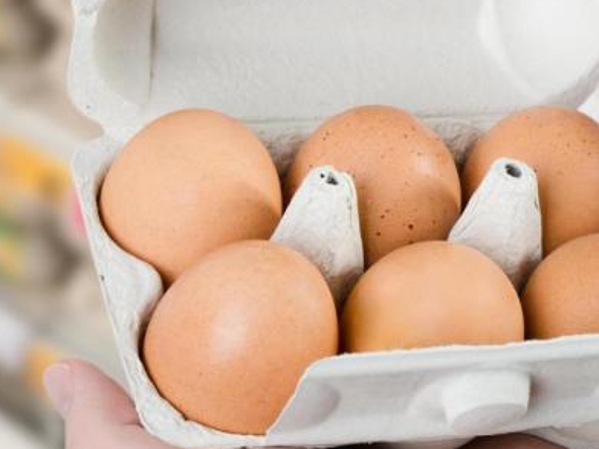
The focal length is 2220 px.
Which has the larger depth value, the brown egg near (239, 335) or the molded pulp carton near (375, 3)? molded pulp carton
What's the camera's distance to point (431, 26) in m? 0.615
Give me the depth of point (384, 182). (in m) 0.557
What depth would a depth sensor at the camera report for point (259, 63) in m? 0.598
